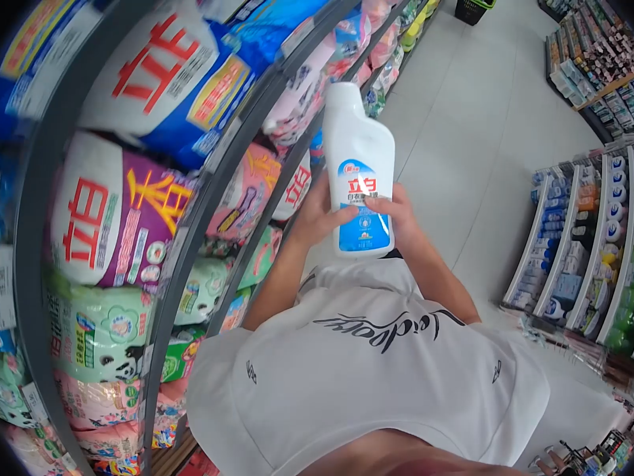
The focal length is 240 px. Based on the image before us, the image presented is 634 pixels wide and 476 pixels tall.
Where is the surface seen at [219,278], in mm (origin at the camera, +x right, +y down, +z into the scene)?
(-287, 117, 672)

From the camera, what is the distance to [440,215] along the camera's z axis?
4.884ft

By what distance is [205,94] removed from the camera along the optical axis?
0.281 meters

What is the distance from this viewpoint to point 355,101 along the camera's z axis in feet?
0.891

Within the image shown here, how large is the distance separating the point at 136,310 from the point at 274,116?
0.474 metres

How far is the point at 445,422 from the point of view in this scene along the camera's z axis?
137mm

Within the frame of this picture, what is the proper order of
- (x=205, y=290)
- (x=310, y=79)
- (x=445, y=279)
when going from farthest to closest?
(x=205, y=290)
(x=310, y=79)
(x=445, y=279)

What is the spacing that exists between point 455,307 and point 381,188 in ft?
0.833

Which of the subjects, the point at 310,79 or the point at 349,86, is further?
the point at 310,79

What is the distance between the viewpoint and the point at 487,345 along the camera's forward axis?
0.210m

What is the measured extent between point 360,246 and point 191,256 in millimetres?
319

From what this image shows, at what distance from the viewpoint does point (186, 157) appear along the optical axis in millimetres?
335

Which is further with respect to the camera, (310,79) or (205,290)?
(205,290)

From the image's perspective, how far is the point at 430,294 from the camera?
1.307 feet

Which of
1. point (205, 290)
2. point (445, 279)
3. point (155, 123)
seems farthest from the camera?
point (205, 290)

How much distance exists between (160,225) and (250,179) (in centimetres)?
26.6

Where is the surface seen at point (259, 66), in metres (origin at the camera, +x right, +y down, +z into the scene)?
(-0.100, -0.293, 0.332)

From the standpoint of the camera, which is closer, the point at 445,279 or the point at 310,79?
the point at 445,279

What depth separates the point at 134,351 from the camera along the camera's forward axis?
0.350 m

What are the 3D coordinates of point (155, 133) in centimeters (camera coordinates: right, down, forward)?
(-23.2, -15.1, 27.0)

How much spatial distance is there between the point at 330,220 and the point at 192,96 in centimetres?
27.0

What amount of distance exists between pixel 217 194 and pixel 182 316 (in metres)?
0.447

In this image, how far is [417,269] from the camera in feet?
1.267
